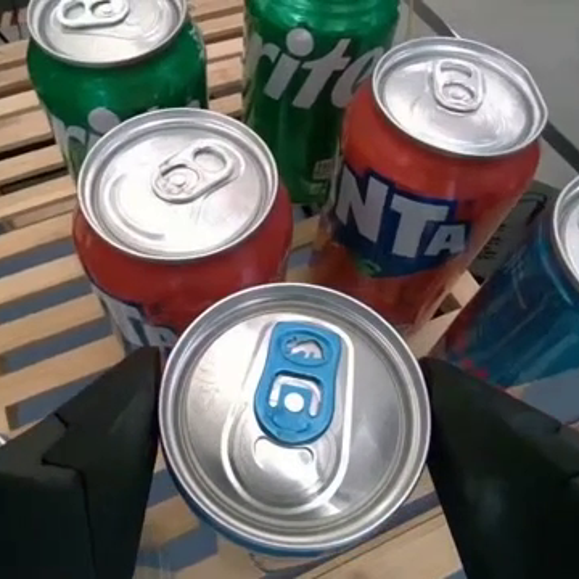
<question>Would a student be correct in claiming the camera is closer to the silver-blue can seen at x=295, y=409 than to the green can seen at x=116, y=61?</question>
<answer>yes</answer>
<question>Picture this frame reflected across its horizontal center line. On which side of the silver-blue can seen at x=295, y=409, left or right, does the green can seen at x=116, y=61 land?</question>
<answer>left</answer>
<question>Rotating the picture 90 degrees counterclockwise, which would sit farther right, the green can seen at x=116, y=61 or the silver-blue can seen at x=295, y=409?</question>
<answer>the silver-blue can</answer>
<question>If the silver-blue can seen at x=295, y=409 gets picked up only if it is not closer to the camera than the green can seen at x=116, y=61, does the silver-blue can seen at x=295, y=409 get picked up?</question>
<answer>no</answer>
<question>Which way does the silver-blue can seen at x=295, y=409 slide in the picture if it's pulled toward the green can seen at x=116, y=61, left or right?</question>
<answer>left</answer>
